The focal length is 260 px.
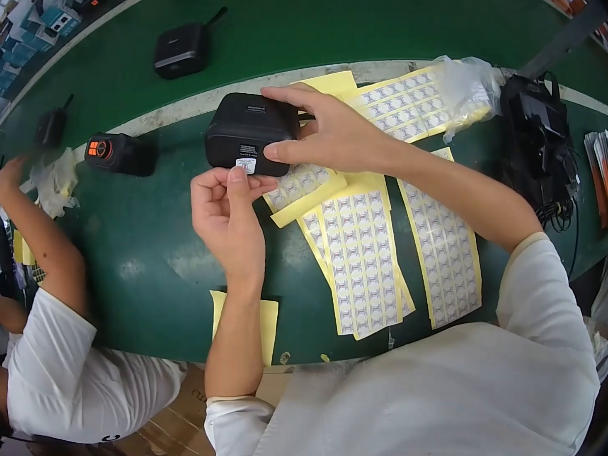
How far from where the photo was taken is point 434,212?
0.318 metres

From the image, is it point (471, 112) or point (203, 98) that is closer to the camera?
point (471, 112)

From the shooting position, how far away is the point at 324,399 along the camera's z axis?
283 millimetres

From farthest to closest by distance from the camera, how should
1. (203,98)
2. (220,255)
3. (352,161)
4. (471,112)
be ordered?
(203,98) > (471,112) > (220,255) > (352,161)

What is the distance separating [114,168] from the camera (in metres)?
0.269

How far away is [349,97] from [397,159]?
0.151m

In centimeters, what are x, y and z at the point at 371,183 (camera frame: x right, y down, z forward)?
(9.0, -5.8, 32.6)

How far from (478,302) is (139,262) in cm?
54.3

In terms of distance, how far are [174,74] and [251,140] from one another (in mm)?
261

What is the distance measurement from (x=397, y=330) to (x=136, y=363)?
1.884 feet

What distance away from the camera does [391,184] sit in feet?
1.067

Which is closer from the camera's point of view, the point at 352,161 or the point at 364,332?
the point at 352,161

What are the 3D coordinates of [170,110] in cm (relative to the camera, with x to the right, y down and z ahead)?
(-21.4, -19.3, 34.1)

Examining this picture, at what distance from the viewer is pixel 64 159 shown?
336 millimetres

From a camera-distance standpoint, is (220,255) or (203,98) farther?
(203,98)

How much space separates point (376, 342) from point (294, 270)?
16.2 cm

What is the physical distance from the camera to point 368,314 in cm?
32.9

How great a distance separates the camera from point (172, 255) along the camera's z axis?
35.1cm

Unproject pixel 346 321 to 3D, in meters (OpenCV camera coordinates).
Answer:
(0.060, 0.129, 0.332)

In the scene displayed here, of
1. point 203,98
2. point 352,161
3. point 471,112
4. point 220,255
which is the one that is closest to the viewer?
point 352,161

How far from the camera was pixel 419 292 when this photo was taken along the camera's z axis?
12.86 inches

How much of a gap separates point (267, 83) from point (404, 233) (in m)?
0.287

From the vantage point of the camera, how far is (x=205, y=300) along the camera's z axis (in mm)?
354
